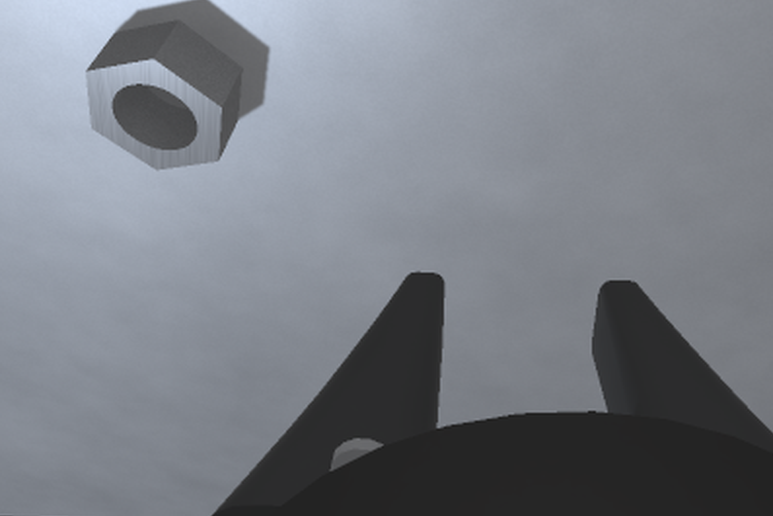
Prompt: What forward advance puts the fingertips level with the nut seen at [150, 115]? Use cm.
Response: Close to 9.3 centimetres.

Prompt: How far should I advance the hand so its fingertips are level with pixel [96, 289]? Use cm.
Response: About 13.4 centimetres, forward only.

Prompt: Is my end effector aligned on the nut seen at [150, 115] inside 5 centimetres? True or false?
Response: false

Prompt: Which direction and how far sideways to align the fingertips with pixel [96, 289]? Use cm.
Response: Roughly 14.1 centimetres left for pixel [96, 289].

